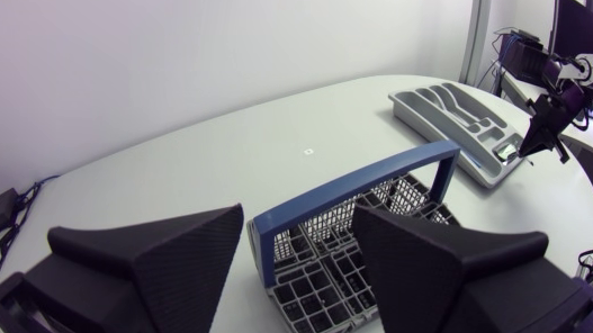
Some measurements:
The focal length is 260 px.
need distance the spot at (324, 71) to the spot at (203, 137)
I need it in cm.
about 43.8 cm
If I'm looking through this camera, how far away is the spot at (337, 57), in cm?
about 77.3 cm
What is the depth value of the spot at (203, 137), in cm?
about 61.4 cm
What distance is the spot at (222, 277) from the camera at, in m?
about 0.084 m
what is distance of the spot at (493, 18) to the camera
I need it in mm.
about 1081 mm
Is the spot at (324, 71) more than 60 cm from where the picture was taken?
yep
